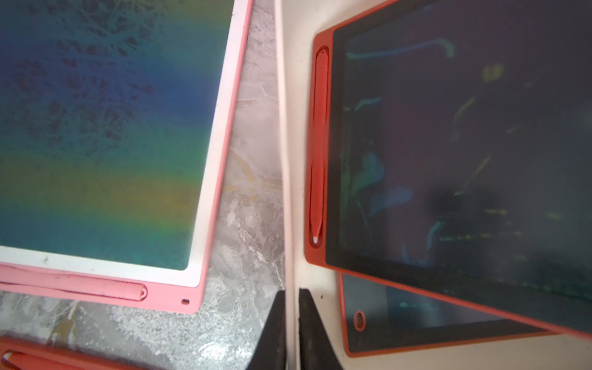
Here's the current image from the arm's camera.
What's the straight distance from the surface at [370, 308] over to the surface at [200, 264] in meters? 0.109
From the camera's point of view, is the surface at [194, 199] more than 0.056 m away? yes
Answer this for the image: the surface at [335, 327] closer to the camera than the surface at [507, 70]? no
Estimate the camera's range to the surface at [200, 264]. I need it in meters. 0.132
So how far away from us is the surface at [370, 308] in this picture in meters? 0.127
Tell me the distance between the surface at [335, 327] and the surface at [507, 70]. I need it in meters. 0.147
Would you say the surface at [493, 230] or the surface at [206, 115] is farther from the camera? surface at [206, 115]
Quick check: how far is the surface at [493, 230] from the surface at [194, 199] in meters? 0.148
